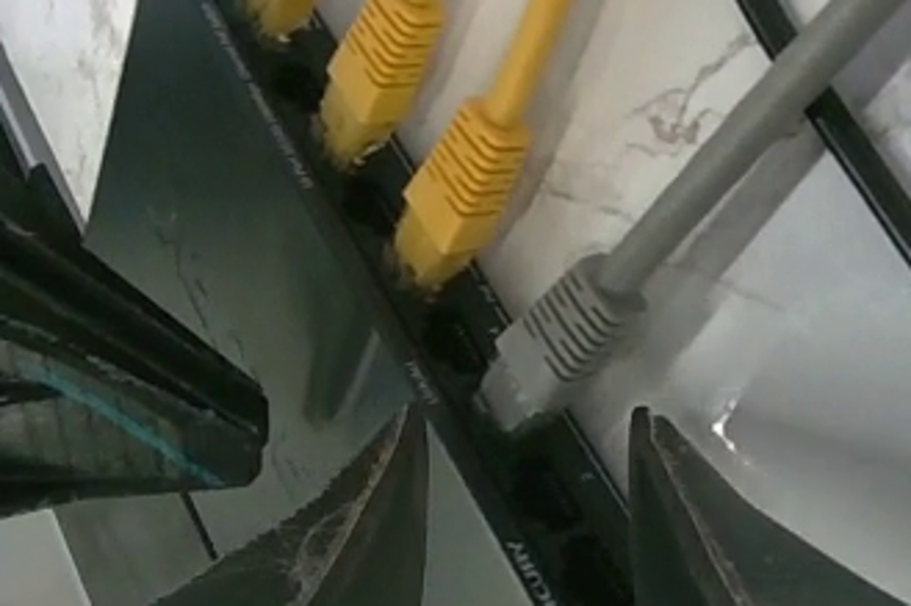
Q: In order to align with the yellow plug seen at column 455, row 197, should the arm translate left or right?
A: Left
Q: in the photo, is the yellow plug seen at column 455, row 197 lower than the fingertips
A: No
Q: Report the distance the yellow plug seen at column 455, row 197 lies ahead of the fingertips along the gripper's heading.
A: 36 mm
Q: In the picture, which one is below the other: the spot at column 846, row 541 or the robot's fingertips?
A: The spot at column 846, row 541
